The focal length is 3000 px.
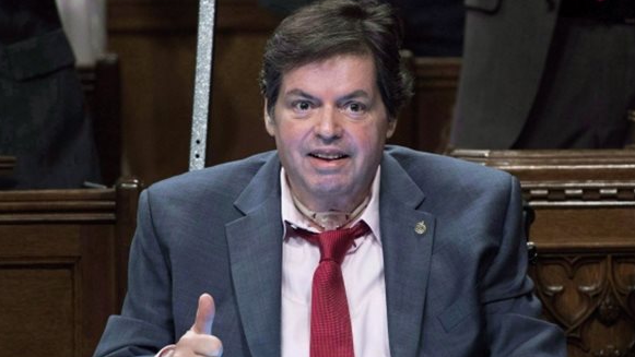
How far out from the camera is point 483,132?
935 centimetres

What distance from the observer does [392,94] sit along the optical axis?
5.63 metres

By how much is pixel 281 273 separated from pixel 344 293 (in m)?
0.14

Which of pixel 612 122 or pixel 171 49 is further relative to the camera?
pixel 171 49

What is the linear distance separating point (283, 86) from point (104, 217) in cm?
177

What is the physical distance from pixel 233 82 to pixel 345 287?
418 centimetres

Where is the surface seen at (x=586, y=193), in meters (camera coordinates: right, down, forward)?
(0.64, 0.04, 7.15)

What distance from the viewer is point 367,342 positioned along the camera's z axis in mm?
5484

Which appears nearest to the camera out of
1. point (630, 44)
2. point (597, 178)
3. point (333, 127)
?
point (333, 127)

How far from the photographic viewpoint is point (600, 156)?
725cm

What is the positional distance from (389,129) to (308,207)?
215mm

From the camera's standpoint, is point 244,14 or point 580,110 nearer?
point 580,110

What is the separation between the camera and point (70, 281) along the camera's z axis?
23.7ft

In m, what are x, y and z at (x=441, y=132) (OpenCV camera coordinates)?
(0.45, -0.17, 10.84)

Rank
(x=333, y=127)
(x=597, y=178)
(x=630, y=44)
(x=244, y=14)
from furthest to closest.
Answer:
(x=244, y=14)
(x=630, y=44)
(x=597, y=178)
(x=333, y=127)

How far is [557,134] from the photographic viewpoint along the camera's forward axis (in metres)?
9.26

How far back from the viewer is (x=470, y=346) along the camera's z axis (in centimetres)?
546

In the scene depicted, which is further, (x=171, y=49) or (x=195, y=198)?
(x=171, y=49)

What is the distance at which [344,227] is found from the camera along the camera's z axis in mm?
5656

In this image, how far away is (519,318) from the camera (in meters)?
5.51

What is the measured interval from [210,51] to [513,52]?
8.04ft

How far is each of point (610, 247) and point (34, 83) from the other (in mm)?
2341

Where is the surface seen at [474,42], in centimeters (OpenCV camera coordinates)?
(49, -43, 936)
